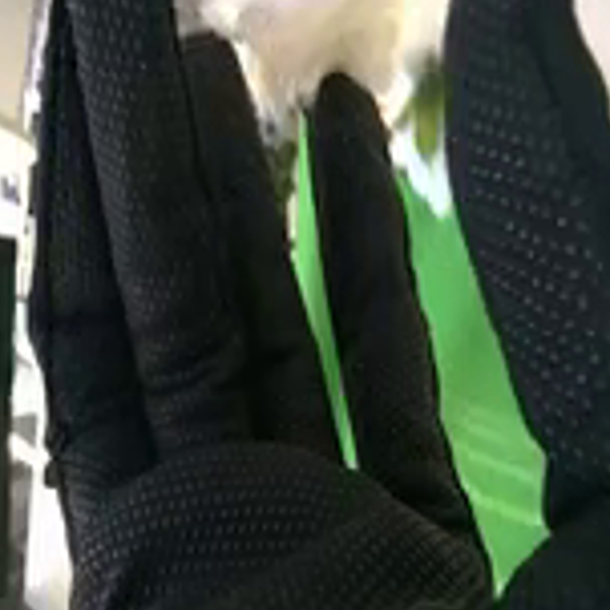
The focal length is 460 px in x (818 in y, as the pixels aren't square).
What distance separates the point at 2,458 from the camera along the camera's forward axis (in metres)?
0.781

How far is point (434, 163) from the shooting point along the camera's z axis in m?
0.217

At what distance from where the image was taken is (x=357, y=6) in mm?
136

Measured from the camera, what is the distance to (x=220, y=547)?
0.248ft

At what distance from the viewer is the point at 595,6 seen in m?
0.171

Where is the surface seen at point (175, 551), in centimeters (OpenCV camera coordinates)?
(-2.1, 2.3, 7.5)

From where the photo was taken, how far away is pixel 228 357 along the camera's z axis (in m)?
0.085

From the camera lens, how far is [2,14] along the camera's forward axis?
73.47 inches

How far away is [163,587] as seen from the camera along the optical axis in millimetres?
76

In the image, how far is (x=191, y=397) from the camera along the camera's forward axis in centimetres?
8.3
